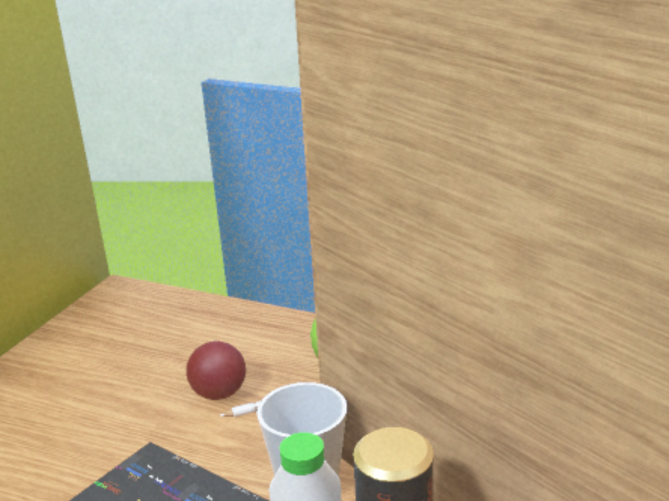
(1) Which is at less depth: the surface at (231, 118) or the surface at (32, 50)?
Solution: the surface at (32, 50)
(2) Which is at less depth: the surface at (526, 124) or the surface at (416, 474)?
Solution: the surface at (526, 124)
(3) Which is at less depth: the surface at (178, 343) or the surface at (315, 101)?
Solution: the surface at (315, 101)
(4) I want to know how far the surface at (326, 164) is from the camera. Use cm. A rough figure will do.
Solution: approx. 64cm
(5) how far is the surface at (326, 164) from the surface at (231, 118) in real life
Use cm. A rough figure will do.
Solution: approx. 63cm
